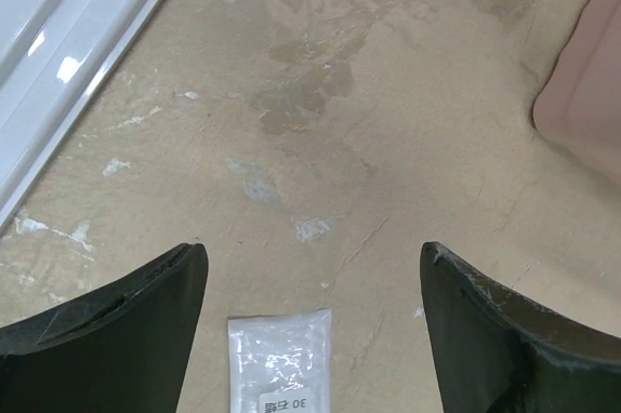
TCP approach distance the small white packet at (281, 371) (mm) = 14
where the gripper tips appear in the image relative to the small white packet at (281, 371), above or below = above
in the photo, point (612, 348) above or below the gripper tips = below
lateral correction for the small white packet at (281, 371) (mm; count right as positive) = -23
